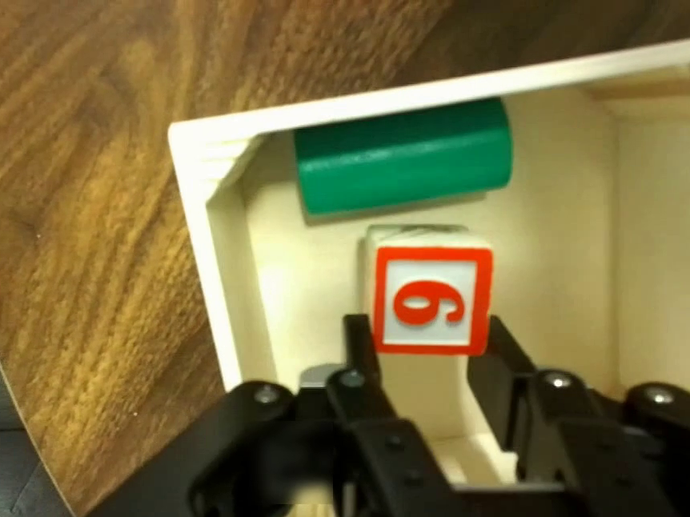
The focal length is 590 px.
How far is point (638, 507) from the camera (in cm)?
8.1
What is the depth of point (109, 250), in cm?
20.6
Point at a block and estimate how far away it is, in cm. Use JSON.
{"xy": [427, 262], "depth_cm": 15.2}
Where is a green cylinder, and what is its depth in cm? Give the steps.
Pixel: (409, 157)
Edge pixels: (298, 174), (511, 141)
Apparent size = √((511 − 298)² + (174 − 141)²) = 216 px
Real size ≈ 6.1 cm
Distance from the camera = focal length × real size ÷ apparent size = 590 × 6.1 ÷ 216 = 16.7 cm
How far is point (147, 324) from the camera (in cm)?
21.4
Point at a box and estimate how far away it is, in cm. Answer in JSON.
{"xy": [615, 225], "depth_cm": 20.0}
